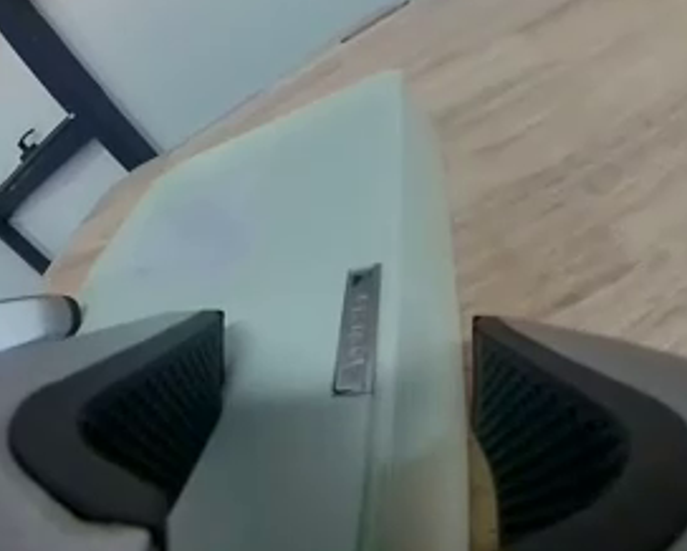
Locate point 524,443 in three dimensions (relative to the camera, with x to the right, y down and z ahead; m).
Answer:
(0.036, 0.037, 0.078)

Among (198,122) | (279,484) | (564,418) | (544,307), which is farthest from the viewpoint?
(198,122)

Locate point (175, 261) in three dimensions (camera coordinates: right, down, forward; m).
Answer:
(-0.066, -0.003, 0.148)

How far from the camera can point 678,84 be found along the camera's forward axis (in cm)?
13.3

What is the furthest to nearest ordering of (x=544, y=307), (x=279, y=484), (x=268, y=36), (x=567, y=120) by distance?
(x=268, y=36) > (x=567, y=120) > (x=544, y=307) > (x=279, y=484)

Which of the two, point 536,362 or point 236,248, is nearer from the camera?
point 536,362

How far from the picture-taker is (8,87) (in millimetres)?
923

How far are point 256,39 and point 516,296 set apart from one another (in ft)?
3.12

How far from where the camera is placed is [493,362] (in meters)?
0.09

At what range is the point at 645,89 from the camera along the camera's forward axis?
0.14m

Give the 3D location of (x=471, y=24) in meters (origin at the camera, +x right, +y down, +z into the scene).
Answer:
(0.122, -0.224, 0.290)

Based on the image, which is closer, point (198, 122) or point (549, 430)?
point (549, 430)

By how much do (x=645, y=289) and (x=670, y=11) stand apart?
0.19 m

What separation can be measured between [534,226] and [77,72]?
1.22 m

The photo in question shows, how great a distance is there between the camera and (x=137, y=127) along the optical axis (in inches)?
40.74

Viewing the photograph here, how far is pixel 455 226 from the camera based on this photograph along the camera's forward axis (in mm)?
179

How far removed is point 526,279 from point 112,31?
1154 mm

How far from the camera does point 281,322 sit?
115mm

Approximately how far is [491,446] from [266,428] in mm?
54

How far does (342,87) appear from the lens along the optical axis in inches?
14.48

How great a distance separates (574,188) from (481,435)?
4.40 inches

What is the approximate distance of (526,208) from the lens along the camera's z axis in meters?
0.16

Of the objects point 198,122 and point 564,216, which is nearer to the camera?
point 564,216
